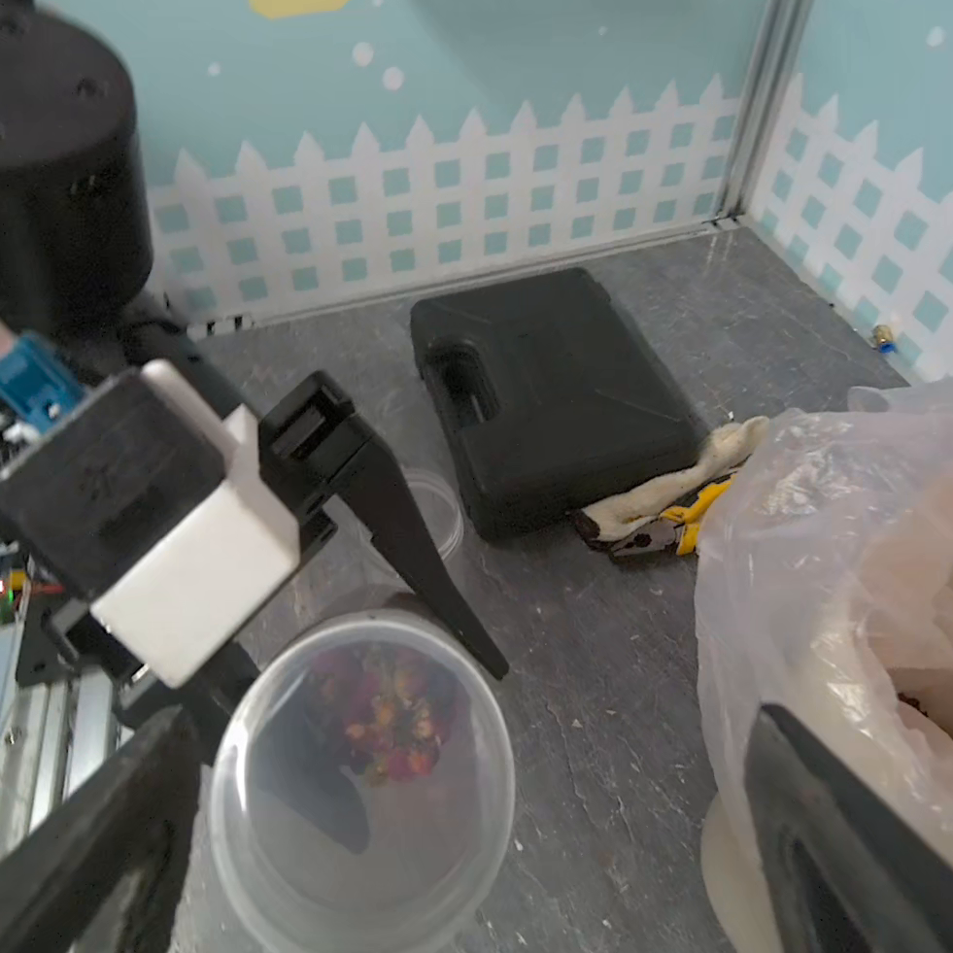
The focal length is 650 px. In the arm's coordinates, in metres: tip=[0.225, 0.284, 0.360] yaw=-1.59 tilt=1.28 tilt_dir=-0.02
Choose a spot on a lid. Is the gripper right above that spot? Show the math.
Lid: at (358, 794)
Where the gripper would land: (477, 828)
Offset right in the picture ≈ -0.021 m
Offset up in the picture ≈ 0.004 m
Picture right, in the arm's axes = (cos(yaw), sin(yaw)) = (cos(-1.59), sin(-1.59)) = (-0.019, -1.000)
Picture up, in the arm's axes = (-sin(yaw), cos(yaw)) = (1.000, -0.019)
Move = offset right · picture right + offset up · picture up = -0.021 · (-0.019, -1.000) + 0.004 · (1.000, -0.019) = (0.004, 0.021) m
New position = tip + move = (0.225, 0.284) + (0.004, 0.021) = (0.229, 0.305) m
Length of the move = √(0.004² + 0.021²) = 0.021 m
Lined up (within 0.02 m)? 0.021 ≥ 0.02, so no
